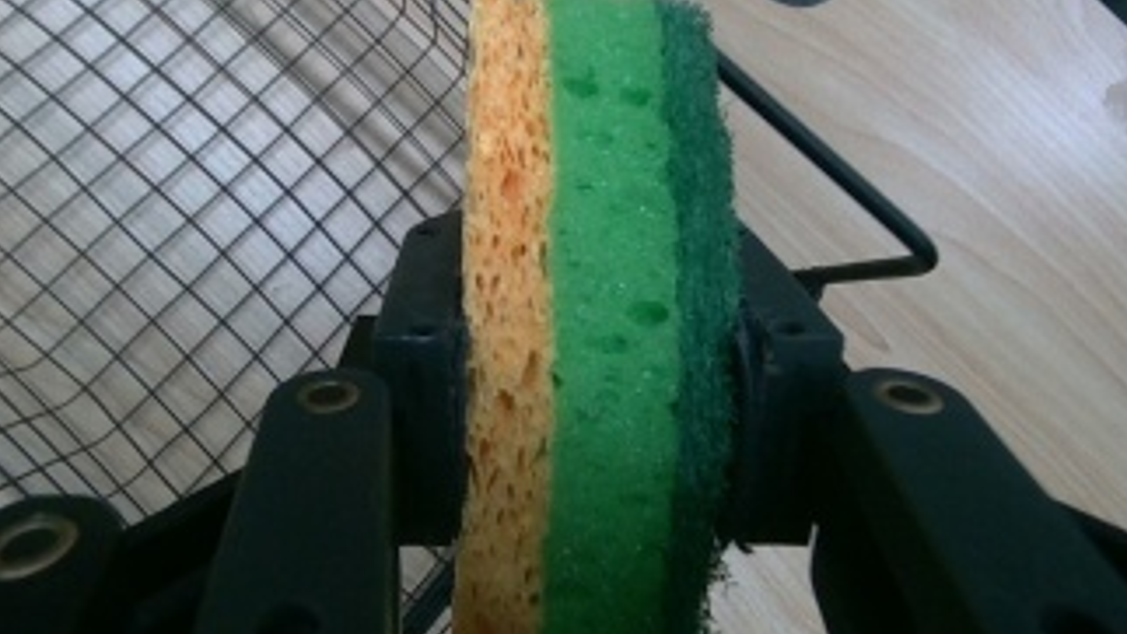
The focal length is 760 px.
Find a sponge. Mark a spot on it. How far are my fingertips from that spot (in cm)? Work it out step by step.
Where the fingertips would meet: at (570, 268), depth ≈ 11.2 cm
Sponge: at (600, 225), depth ≈ 7.7 cm
Forward = object depth - fingertip depth = 7.7 - 11.2 = -3.5 cm
Right of the fingertips ≈ 0.0 cm
Down from the fingertips ≈ -0.6 cm
Distance = sqrt(forward^2 + right^2 + down^2) = sqrt((-3.5)^2 + 0.0^2 + (-0.6)^2) = 3.6 cm
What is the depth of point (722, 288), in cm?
7.8
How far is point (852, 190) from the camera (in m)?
0.122
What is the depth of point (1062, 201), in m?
0.281
